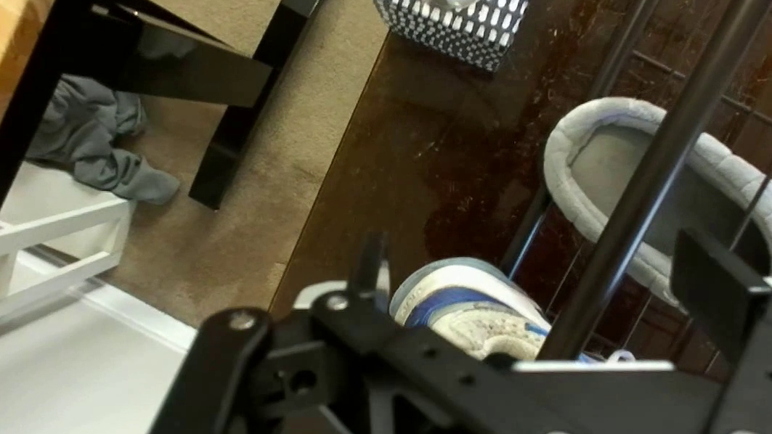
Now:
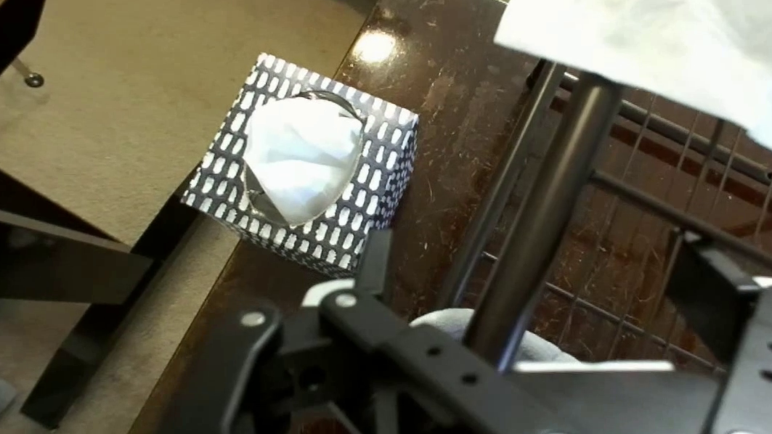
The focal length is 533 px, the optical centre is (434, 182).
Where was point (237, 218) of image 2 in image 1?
[411, 3]
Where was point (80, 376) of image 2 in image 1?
[228, 167]
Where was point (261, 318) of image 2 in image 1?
on the gripper
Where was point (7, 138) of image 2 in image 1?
out of view
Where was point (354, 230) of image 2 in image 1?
[512, 11]
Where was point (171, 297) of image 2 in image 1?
[289, 102]
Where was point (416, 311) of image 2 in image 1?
[546, 92]
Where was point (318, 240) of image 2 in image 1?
[481, 21]
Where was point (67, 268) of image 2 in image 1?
[212, 73]
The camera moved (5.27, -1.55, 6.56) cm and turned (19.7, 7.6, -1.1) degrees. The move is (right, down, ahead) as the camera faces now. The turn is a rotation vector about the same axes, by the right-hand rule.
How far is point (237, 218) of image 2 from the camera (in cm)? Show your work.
In image 1: (411, 3)
Lens distortion: small
Without the rotation = (411, 3) rotated by (-19.7, -7.6, 1.1) degrees = (343, 191)
Parallax in x = 343 - 237 = 106 px
Pixels from centre = 343 - 434 = -91 px
Depth = (focal length * move right - pixels from centre * move ahead) / parallax = (533 * 5.27 - (-91) * 6.56) / 106 = (2808.91 - (-596.96)) / 106 = 3405.87 / 106 = 32.1 cm
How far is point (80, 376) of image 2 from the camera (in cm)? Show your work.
In image 1: (228, 167)
Lens distortion: small
Without the rotation = (228, 167) rotated by (-19.7, -7.6, 1.1) degrees = (126, 356)
Parallax in x = 126 - 80 = 46 px
Pixels from centre = 126 - 434 = -308 px
Depth = (focal length * move right - pixels from centre * move ahead) / parallax = (533 * 5.27 - (-308) * 6.56) / 46 = (2808.91 - (-2020.48)) / 46 = 4829.39 / 46 = 105.0 cm
